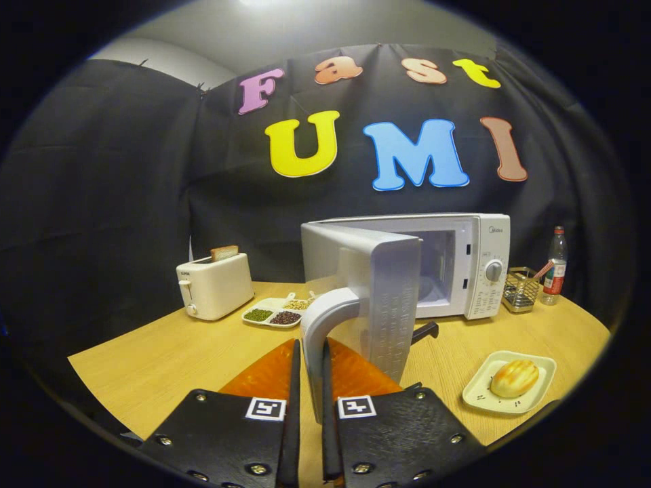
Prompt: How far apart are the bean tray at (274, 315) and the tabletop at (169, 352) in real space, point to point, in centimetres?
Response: 27.6 cm

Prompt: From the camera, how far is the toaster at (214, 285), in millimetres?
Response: 491 mm

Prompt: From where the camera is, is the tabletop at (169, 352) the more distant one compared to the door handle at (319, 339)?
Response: yes

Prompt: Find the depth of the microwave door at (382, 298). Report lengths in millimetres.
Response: 123 mm

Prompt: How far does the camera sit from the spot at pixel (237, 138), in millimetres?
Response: 832 mm

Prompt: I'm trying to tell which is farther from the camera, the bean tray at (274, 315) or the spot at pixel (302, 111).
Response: the spot at pixel (302, 111)

